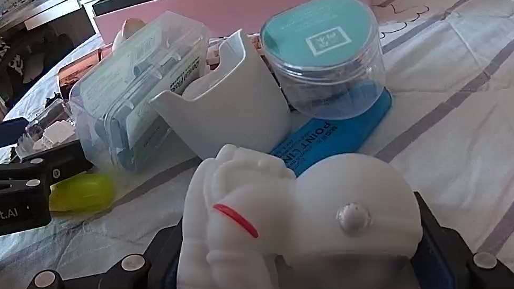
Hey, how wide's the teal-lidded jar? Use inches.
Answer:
About 1.8 in.
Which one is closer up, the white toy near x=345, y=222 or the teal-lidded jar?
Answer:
The white toy.
